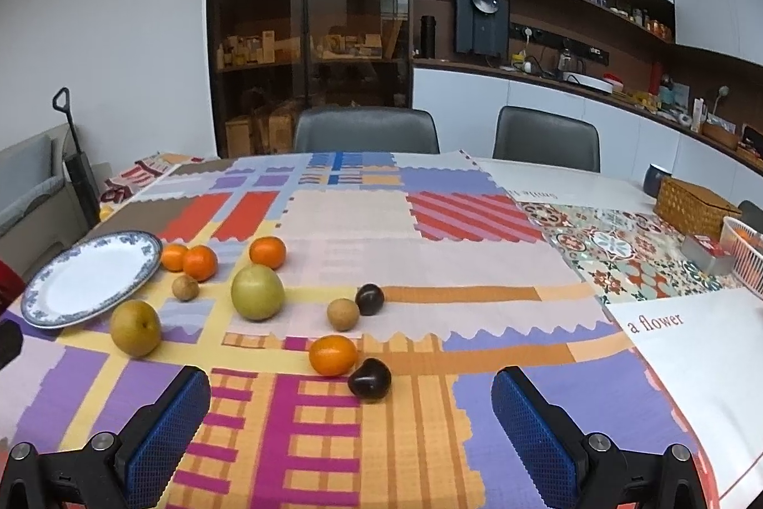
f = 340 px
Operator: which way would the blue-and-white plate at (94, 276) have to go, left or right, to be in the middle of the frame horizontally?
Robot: right
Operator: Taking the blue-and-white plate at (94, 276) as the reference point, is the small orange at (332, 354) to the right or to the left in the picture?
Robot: right
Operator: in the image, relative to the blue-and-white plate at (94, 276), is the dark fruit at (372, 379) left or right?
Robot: right
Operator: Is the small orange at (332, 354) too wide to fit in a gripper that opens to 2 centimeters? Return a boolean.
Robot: true
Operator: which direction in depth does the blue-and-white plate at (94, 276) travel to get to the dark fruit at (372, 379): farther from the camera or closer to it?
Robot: closer
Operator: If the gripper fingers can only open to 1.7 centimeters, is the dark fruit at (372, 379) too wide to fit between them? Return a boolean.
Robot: true
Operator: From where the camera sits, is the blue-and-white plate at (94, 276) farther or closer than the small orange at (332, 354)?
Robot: farther
